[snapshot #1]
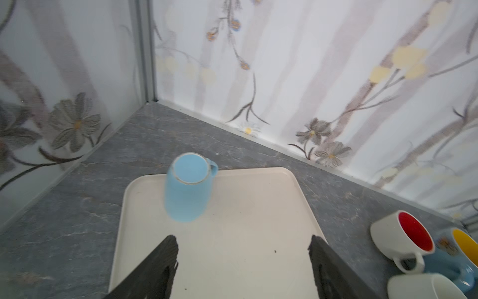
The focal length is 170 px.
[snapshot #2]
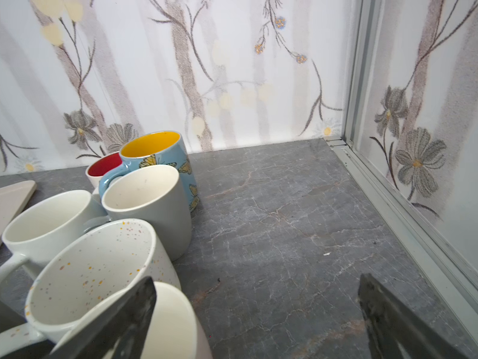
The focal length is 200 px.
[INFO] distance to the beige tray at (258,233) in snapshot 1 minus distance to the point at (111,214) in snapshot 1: 5.6 cm
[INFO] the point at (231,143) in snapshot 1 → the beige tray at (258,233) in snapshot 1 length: 22.8 cm
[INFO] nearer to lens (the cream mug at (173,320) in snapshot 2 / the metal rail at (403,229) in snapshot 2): the cream mug
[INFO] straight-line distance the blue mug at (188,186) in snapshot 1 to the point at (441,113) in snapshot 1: 62.6 cm
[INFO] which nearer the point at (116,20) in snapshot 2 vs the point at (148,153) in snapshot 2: the point at (148,153) in snapshot 2
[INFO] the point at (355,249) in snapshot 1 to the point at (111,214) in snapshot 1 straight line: 50.4 cm
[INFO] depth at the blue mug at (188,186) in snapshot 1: 24.3 cm
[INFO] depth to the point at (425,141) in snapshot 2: 29.3 cm
